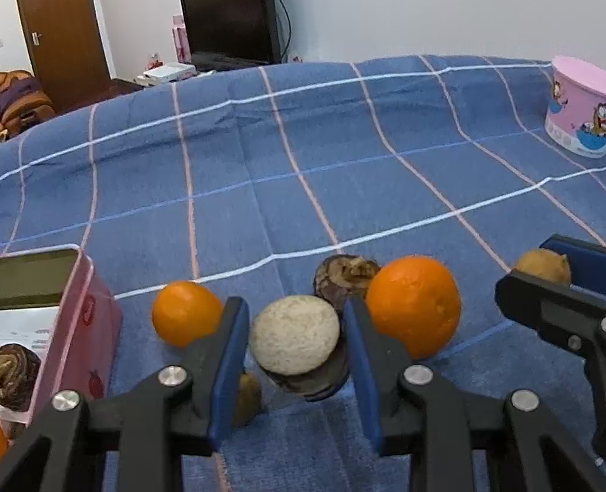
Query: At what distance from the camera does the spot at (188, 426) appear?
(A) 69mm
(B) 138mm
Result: A
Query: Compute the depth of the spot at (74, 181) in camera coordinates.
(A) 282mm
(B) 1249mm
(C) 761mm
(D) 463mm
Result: A
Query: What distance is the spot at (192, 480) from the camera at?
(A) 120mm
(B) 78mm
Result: A
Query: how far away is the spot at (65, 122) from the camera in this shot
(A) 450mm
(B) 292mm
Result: B
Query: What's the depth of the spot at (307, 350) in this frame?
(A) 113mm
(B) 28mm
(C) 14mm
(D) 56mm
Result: A
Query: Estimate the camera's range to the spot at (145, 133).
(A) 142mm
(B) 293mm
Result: B
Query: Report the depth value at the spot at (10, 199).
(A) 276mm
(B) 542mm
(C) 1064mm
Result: A
